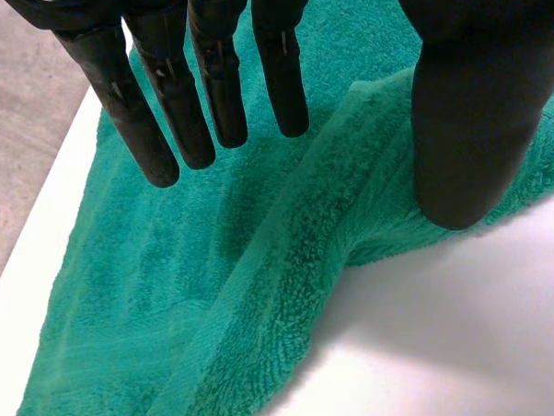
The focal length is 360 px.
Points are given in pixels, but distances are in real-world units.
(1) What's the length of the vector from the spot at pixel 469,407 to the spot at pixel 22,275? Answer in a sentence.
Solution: The 3D distance between the spot at pixel 469,407 and the spot at pixel 22,275 comes to 50.3 cm.
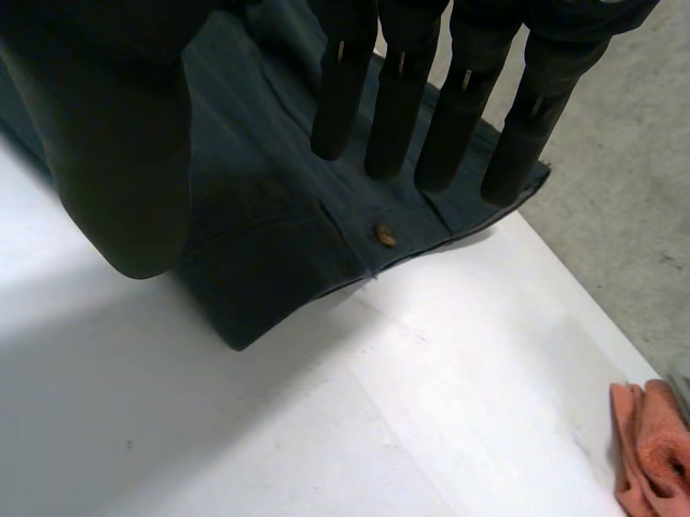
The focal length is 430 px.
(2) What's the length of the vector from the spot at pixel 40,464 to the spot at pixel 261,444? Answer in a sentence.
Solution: The 3D distance between the spot at pixel 40,464 and the spot at pixel 261,444 comes to 6.6 cm.
